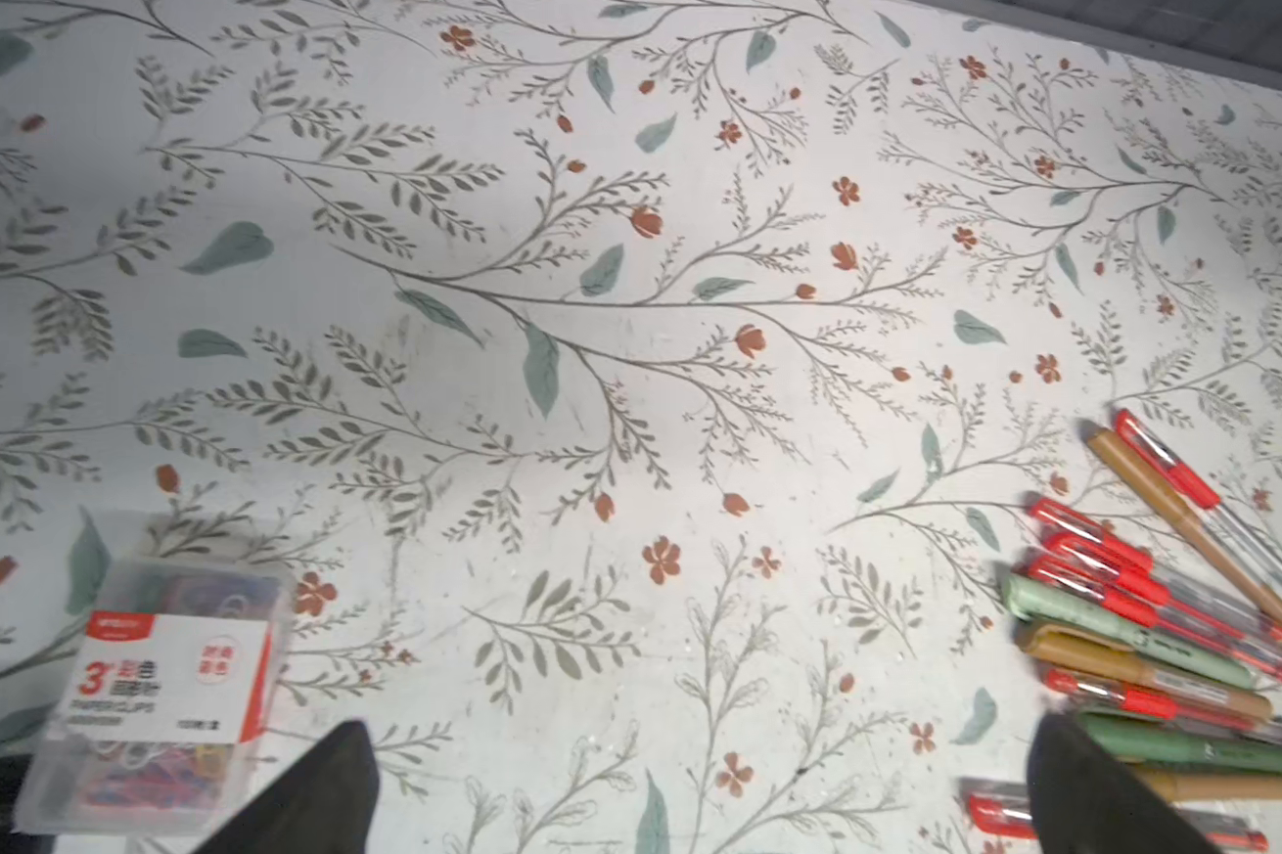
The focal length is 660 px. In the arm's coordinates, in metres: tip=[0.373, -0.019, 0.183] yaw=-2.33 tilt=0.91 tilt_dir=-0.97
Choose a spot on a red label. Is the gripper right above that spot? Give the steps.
Red label: at (119, 628)
Going straight down, the gripper lands at: (580, 708)
Gap right in the image ≈ -0.139 m
Gap up in the image ≈ 0.022 m
Image right, in the arm's axes = (cos(yaw), sin(yaw)) = (cos(-2.33), sin(-2.33)) = (-0.688, -0.725)
Image up, in the arm's axes = (-sin(yaw), cos(yaw)) = (0.725, -0.688)
Move = gap right * image right + gap up * image up = -0.139 * (-0.688, -0.725) + 0.022 * (0.725, -0.688) = (0.112, 0.086) m
New position = tip + move = (0.373, -0.019) + (0.112, 0.086) = (0.485, 0.067) m
Distance to move = sqrt(0.112^2 + 0.086^2) = 0.141 m
Lined up (within 0.02 m)? 0.141 >= 0.02, so no
